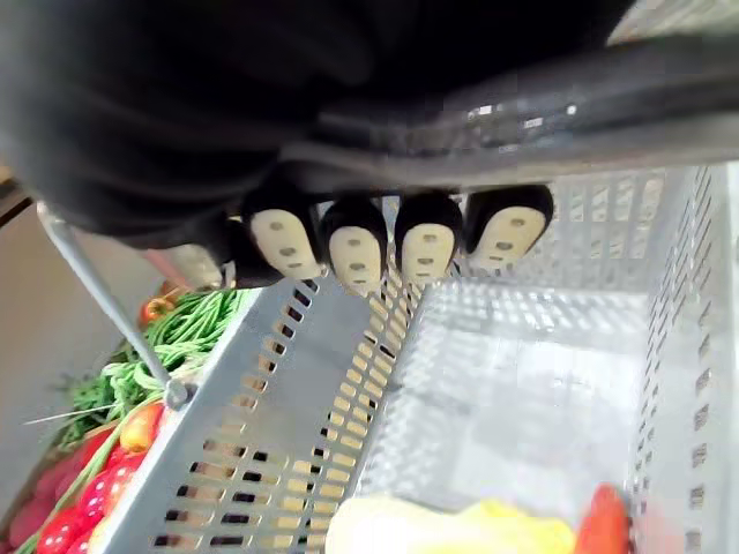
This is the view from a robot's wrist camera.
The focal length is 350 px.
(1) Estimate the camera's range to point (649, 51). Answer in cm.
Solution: It's 4.1cm away.
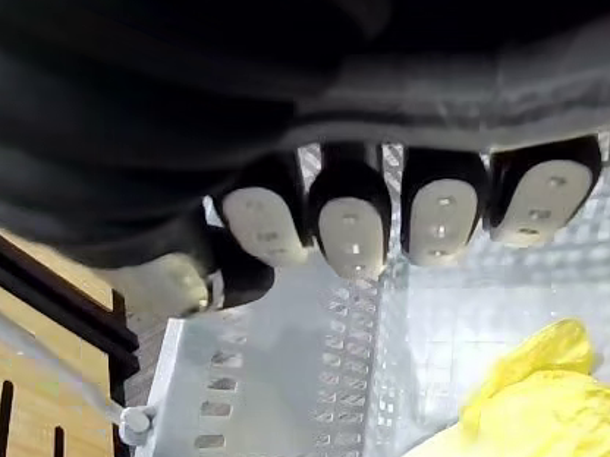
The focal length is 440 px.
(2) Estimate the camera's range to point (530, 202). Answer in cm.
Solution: It's 7.9cm away.
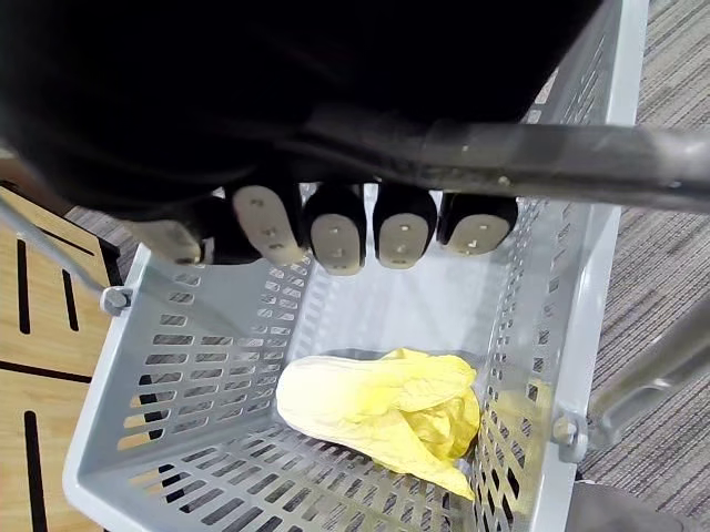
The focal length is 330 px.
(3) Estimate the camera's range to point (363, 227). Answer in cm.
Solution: It's 8.3cm away.
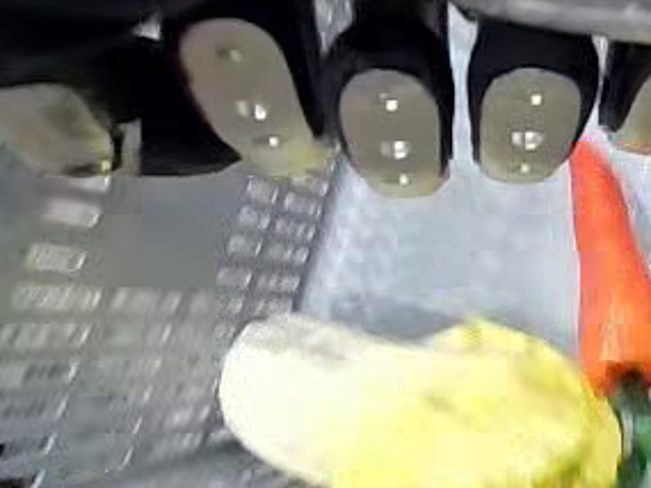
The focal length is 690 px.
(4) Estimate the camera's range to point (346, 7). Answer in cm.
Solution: It's 8.3cm away.
